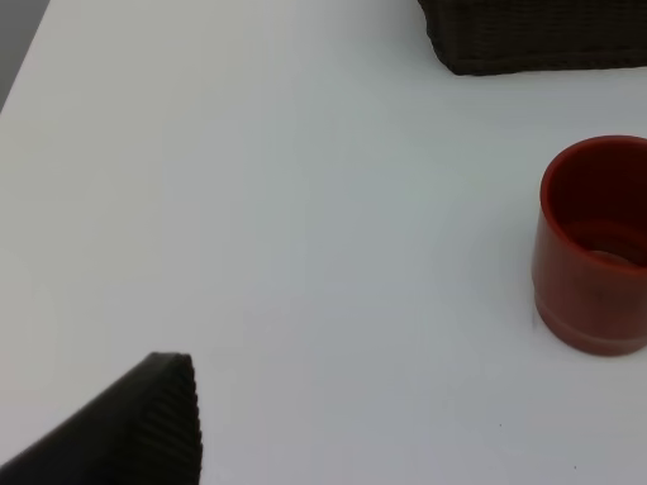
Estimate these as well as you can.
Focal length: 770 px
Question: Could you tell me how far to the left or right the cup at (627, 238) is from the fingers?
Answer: 4.8 in to the right

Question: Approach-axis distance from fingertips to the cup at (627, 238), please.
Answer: 11.5 in

